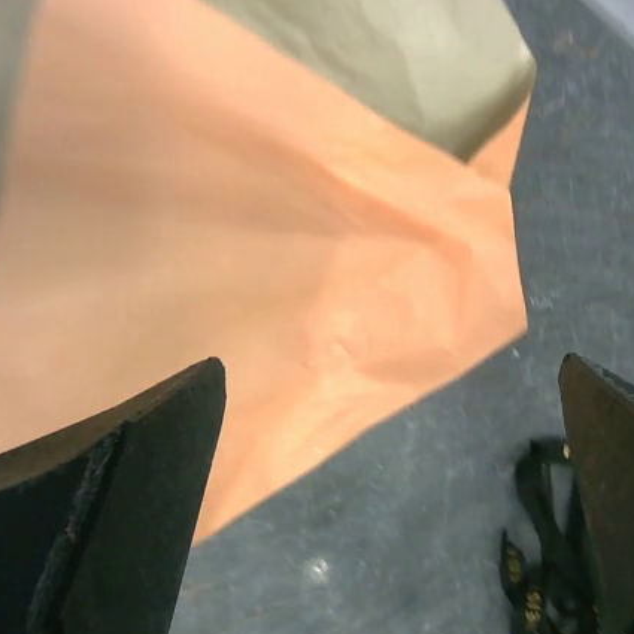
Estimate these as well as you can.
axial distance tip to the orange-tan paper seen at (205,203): 119 millimetres
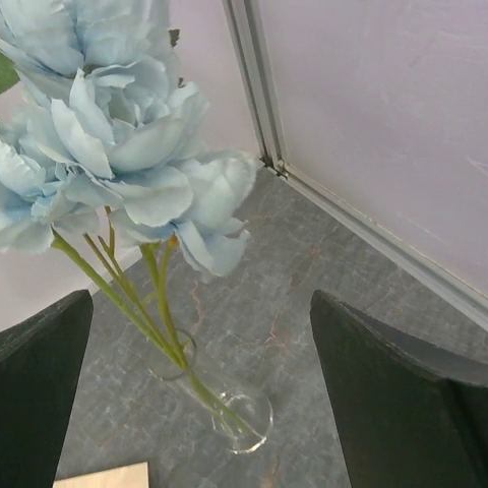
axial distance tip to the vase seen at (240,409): 57 millimetres
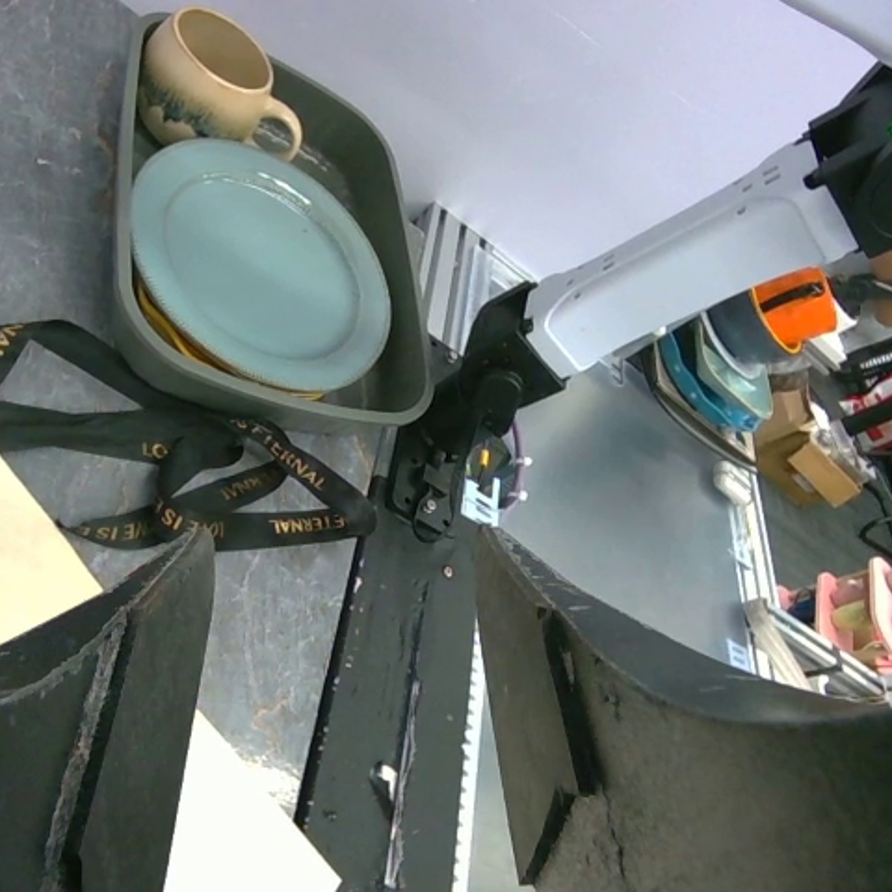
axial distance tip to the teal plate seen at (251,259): 387 millimetres
